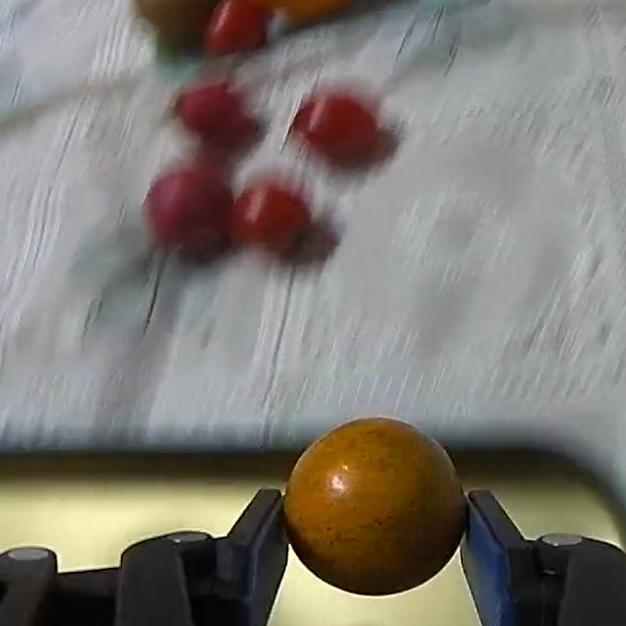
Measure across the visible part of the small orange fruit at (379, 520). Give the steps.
Actual span ≈ 3.2 cm
Edges: (339, 427), (408, 588)
Apparent span = √((408 − 339)² + (588 − 427)²) = 175 px
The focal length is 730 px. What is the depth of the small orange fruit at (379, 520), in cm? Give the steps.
Distance = focal length × actual span / apparent span = 730 × 3.2 / 175 = 13.3 cm
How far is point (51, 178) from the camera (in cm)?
34.3
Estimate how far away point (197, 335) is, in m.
0.295
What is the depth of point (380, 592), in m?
0.127
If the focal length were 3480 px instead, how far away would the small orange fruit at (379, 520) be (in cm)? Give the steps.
Distance = focal length × actual span / apparent span = 3480 × 3.2 / 175 = 63.6 cm
